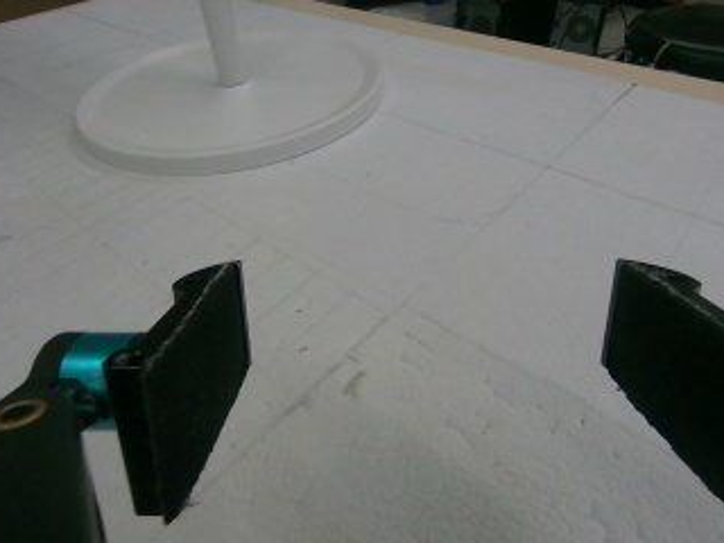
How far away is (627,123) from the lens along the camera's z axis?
28.6 centimetres

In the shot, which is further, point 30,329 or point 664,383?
point 30,329

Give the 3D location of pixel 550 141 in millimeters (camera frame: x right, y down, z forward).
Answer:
(108, -74, 277)

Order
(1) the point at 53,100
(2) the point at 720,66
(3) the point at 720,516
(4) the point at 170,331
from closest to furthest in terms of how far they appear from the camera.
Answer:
(4) the point at 170,331, (3) the point at 720,516, (1) the point at 53,100, (2) the point at 720,66

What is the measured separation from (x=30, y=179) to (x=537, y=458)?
30.3cm

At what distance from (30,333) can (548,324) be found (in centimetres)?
20.1

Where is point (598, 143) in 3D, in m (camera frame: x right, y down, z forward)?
(0.133, -0.072, 0.271)

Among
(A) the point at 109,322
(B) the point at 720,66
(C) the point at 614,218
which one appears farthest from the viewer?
(B) the point at 720,66

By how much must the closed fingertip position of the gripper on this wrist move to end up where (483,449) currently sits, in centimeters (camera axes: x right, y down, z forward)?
(2.5, 4.5, 3.4)

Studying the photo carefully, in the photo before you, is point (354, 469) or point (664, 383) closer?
point (664, 383)

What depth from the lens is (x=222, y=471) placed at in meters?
0.147

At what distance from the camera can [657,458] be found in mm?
139

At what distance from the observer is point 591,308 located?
183mm

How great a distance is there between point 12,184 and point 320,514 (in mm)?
267

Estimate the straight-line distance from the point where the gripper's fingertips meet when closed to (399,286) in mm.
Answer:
89

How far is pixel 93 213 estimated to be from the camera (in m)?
0.256

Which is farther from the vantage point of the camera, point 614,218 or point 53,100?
point 53,100

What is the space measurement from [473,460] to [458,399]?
2.1 centimetres

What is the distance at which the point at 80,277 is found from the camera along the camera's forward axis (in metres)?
0.219

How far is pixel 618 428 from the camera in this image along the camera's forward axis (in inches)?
5.80

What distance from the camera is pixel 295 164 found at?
279mm

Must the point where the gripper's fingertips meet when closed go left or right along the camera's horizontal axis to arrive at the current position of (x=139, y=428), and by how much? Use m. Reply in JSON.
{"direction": "left", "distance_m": 0.042}

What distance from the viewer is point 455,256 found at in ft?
0.692

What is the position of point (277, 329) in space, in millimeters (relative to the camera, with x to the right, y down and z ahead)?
(-32, 22, 188)

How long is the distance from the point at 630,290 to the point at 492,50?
1.167 feet

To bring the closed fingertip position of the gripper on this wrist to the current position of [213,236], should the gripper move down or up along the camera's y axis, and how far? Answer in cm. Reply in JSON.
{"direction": "up", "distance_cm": 2.5}

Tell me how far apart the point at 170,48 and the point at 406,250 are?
0.311m
